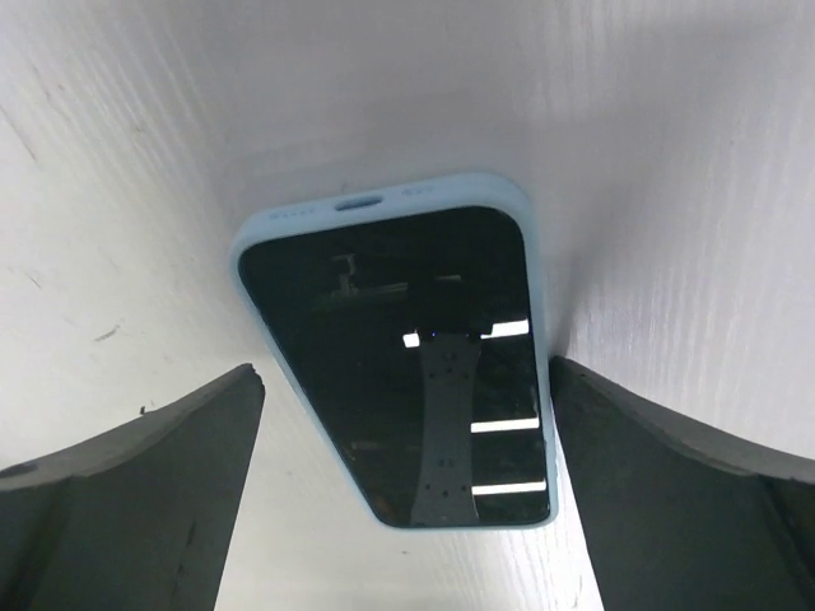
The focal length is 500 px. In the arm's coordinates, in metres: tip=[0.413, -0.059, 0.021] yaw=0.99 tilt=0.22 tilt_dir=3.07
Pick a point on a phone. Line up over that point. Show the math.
Phone: pixel (395, 298)
Going straight down, the gripper lands at: (404, 370)
Error right in the image ≈ -0.002 m
Error up in the image ≈ 0.031 m
Image right, in the arm's axes = (cos(yaw), sin(yaw)) = (cos(0.99), sin(0.99)) = (0.549, 0.836)
Image up, in the arm's axes = (-sin(yaw), cos(yaw)) = (-0.836, 0.549)
Move = error right × image right + error up × image up = -0.002 × (0.549, 0.836) + 0.031 × (-0.836, 0.549) = (-0.027, 0.015) m
New position = tip + move = (0.413, -0.059) + (-0.027, 0.015) = (0.386, -0.044) m
Length of the move = √((-0.027)² + 0.015²) = 0.031 m
Lined up before moving (within 0.02 m)? 0.031 ≥ 0.02, so no
